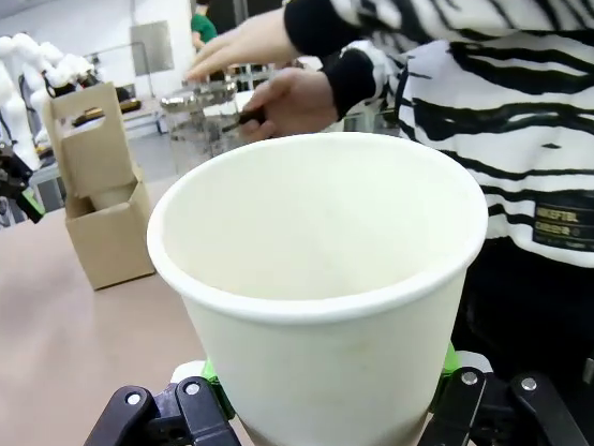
The surface at (x=109, y=3) appears at a camera distance of 485 centimeters.
The surface at (x=84, y=38) has a depth from the camera of 487 centimeters.
For the surface at (x=131, y=76) versus the surface at (x=117, y=271), the deeper object is the surface at (x=131, y=76).
The surface at (x=117, y=271) and the surface at (x=127, y=221) sit about 7 centimeters from each other.
Relative to the camera, the surface at (x=6, y=45) is deeper than the surface at (x=136, y=298) by 99 centimeters.
Along the camera's viewing axis, the surface at (x=127, y=221) is 41 centimeters out.
Measured in 3D, the distance from the surface at (x=6, y=45) to the surface at (x=84, y=38) is 438 centimeters.
